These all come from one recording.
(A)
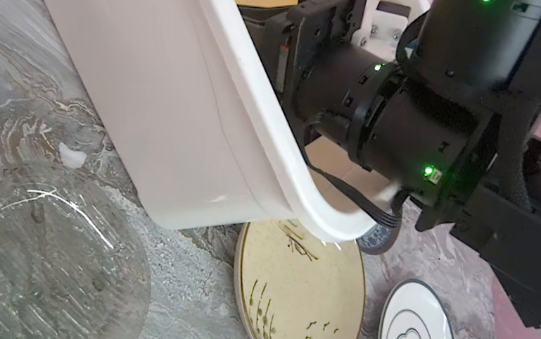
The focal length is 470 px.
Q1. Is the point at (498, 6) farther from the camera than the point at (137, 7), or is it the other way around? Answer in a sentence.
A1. Of the two, the point at (498, 6) and the point at (137, 7), the farther is the point at (137, 7).

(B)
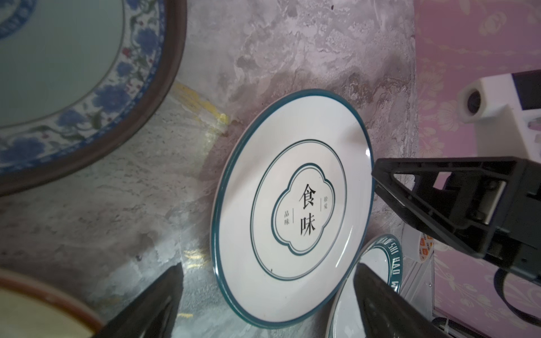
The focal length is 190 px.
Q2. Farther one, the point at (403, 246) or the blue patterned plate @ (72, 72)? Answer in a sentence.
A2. Between the point at (403, 246) and the blue patterned plate @ (72, 72), the greater distance from the camera belongs to the point at (403, 246).

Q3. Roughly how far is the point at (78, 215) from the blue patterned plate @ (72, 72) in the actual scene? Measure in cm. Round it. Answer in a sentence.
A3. A string stretched from the point at (78, 215) to the blue patterned plate @ (72, 72) would measure 6 cm.

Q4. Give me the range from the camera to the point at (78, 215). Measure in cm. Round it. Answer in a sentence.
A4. The point at (78, 215) has a depth from the camera of 9 cm.

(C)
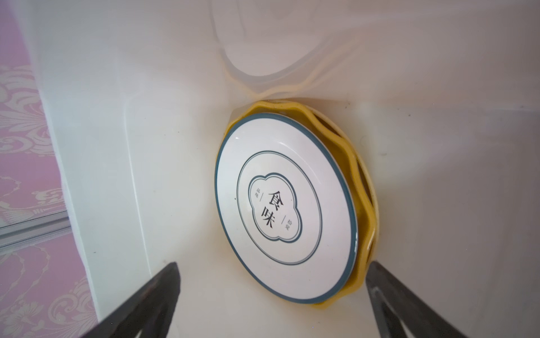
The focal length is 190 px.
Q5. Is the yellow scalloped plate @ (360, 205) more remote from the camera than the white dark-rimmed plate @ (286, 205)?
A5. No.

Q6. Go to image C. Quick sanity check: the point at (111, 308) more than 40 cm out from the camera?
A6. No.

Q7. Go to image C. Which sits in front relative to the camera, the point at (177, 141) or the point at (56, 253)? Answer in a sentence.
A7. Of the point at (177, 141) and the point at (56, 253), the camera is closer to the point at (177, 141).

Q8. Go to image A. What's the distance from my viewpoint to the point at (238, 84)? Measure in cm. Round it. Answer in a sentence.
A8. In camera coordinates, the point at (238, 84) has a depth of 24 cm.

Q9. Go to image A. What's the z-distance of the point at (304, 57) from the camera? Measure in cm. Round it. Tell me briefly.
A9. The depth of the point at (304, 57) is 29 cm.

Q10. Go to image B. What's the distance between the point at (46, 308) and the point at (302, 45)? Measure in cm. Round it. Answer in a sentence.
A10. A string stretched from the point at (46, 308) to the point at (302, 45) would measure 19 cm.

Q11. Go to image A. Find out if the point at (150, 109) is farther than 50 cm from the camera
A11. No.

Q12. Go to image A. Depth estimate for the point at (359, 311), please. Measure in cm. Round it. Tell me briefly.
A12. The scene depth at the point at (359, 311) is 50 cm.

